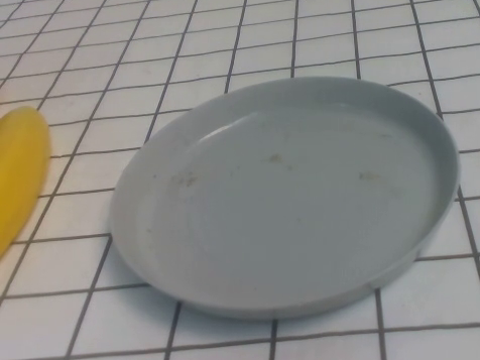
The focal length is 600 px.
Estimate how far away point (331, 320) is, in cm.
27.5
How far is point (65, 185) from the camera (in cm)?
37.1
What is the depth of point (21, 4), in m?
0.591
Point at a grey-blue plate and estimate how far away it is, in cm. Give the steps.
Pixel: (287, 196)
Endpoints: (111, 218), (458, 179)
Size in pixels = √((458 − 111)² + (218 − 179)²) = 349 px
Actual size ≈ 18.3 cm
Depth = focal length × actual size ÷ size in pixels = 600 × 18.3 ÷ 349 = 31.5 cm
